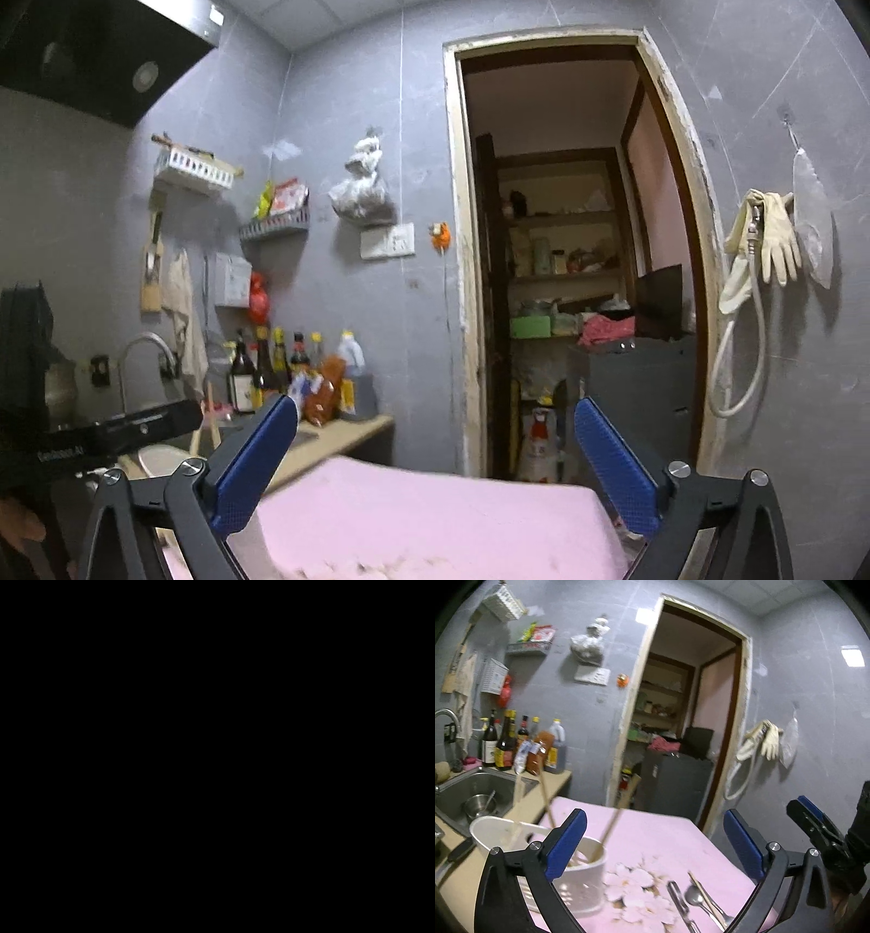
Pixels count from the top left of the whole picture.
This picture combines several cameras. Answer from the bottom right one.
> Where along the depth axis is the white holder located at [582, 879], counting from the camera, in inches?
5.4 inches
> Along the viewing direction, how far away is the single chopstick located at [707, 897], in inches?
9.0 inches
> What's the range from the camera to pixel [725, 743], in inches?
42.6 inches
